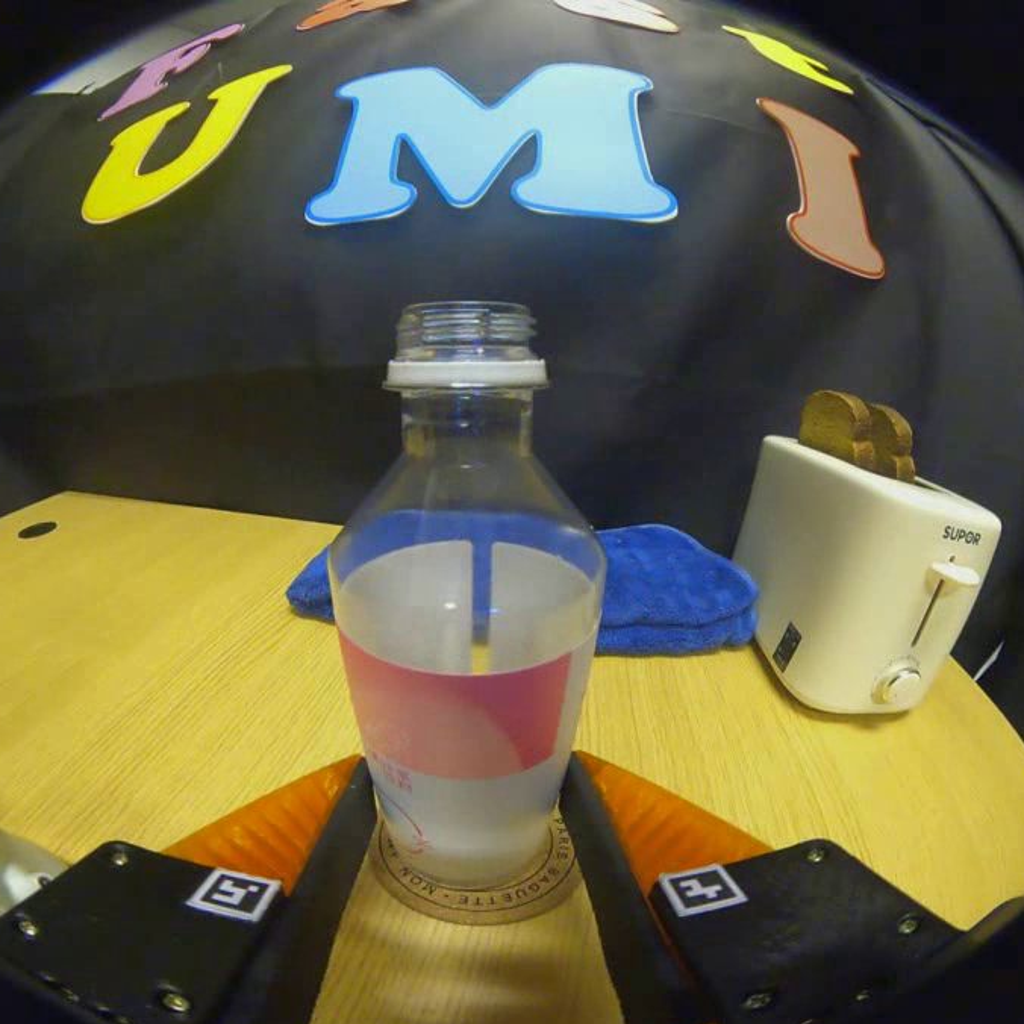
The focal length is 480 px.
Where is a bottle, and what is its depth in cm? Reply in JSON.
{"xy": [464, 558], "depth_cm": 8.5}
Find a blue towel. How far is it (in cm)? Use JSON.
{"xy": [679, 596], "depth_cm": 30.6}
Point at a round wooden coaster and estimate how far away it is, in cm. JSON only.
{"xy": [524, 896], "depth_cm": 13.0}
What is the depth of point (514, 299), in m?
0.384
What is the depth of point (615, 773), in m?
0.125
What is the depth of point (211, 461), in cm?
53.6
